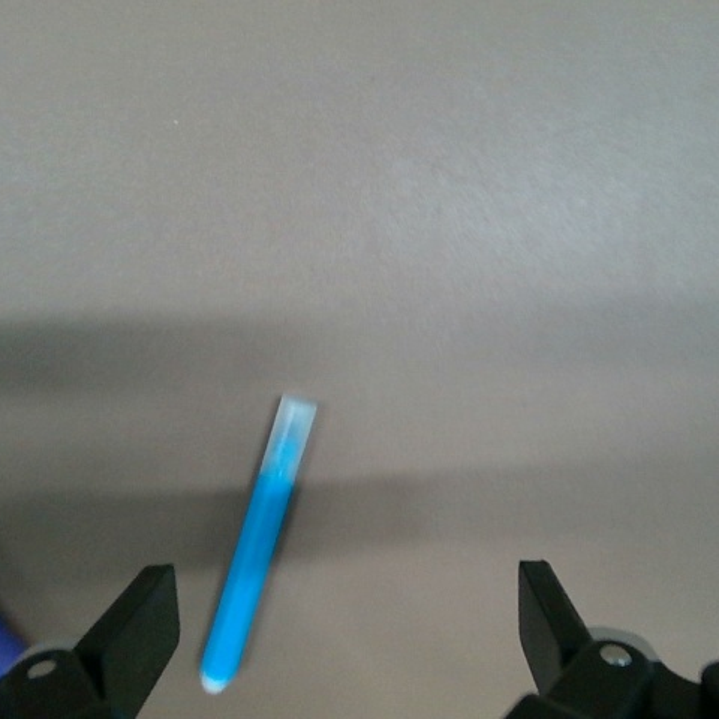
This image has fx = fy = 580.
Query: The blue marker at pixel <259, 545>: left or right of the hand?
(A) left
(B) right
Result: (A) left
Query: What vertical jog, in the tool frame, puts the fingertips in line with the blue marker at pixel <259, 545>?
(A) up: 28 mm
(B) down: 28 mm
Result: (B) down: 28 mm
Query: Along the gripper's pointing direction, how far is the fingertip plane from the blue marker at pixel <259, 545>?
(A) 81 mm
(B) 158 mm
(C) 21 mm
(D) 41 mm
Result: (A) 81 mm
